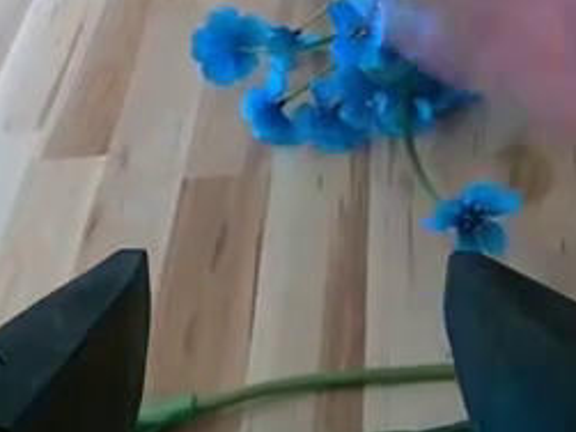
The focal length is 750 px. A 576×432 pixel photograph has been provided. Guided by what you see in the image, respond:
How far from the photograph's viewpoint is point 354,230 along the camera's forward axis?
31.2 cm

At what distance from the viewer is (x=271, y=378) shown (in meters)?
0.28

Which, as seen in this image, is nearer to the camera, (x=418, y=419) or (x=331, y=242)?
(x=418, y=419)

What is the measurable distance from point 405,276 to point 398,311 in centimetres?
1.5

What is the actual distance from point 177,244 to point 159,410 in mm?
78

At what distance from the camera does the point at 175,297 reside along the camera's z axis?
0.31 metres

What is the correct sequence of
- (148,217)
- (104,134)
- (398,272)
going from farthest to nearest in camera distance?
(104,134), (148,217), (398,272)

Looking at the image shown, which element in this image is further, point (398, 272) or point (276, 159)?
point (276, 159)

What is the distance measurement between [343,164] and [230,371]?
4.14 inches

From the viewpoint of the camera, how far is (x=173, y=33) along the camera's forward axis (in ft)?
1.37

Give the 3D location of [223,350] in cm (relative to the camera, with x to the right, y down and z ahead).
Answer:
(-2.6, 5.2, 29.4)

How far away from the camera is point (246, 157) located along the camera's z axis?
1.148 ft

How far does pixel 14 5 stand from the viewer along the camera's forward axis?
1.552 ft

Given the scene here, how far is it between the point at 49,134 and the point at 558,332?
351 millimetres

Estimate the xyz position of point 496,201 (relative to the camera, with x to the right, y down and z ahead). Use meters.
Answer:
(0.078, -0.006, 0.288)

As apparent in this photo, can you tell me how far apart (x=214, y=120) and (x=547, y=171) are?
15.7 cm

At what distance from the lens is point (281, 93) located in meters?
0.35

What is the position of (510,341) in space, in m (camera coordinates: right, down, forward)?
(0.026, 0.014, 0.090)

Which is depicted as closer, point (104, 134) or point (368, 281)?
point (368, 281)

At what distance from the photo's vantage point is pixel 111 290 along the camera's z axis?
88mm

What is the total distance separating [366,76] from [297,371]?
0.420ft

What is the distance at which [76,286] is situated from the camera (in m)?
0.09

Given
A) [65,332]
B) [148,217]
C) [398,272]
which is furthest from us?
[148,217]
